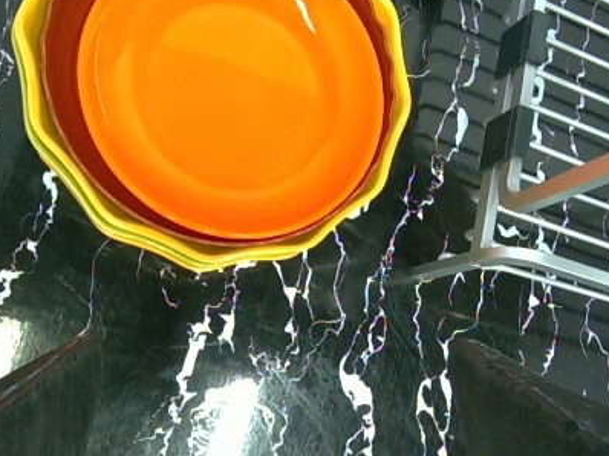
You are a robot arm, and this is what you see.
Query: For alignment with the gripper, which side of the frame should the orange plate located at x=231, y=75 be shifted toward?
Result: right
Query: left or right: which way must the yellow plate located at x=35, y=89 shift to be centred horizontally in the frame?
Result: right
